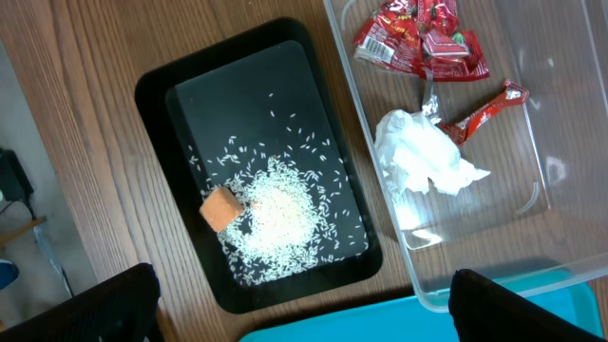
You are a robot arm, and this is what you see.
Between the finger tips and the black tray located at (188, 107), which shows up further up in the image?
the black tray located at (188, 107)
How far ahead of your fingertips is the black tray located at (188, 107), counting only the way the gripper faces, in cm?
approximately 26.7 centimeters
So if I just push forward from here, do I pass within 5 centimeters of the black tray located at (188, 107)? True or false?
false
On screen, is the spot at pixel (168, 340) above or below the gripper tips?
below
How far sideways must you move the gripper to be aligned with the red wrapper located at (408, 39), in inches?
right by 3.9 inches
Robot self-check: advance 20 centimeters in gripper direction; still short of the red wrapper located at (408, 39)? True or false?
true
